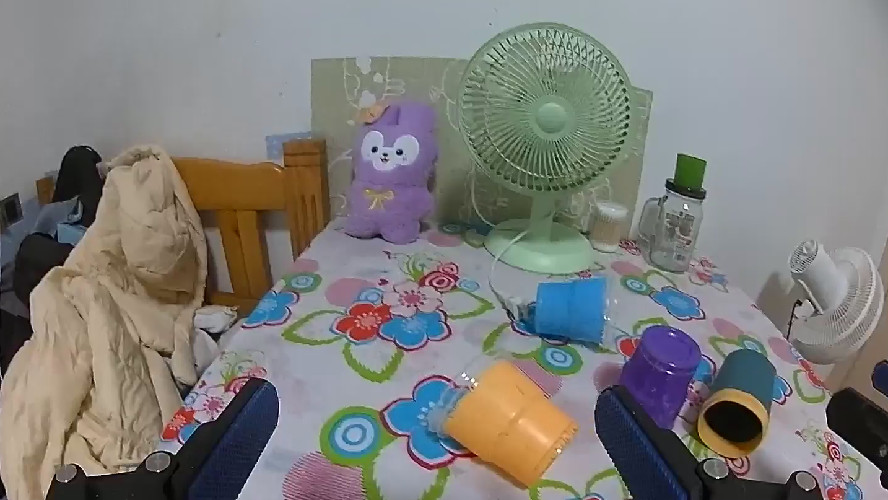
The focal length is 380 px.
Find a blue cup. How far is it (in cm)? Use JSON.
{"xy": [570, 310], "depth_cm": 35.4}
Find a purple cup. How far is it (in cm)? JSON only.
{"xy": [659, 372], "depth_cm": 23.2}
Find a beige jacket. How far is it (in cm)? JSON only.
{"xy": [112, 347], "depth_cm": 31.3}
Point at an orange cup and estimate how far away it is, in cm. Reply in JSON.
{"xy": [504, 419], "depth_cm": 22.1}
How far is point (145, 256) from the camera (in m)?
0.49
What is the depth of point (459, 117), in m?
0.44
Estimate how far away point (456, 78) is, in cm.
57.3
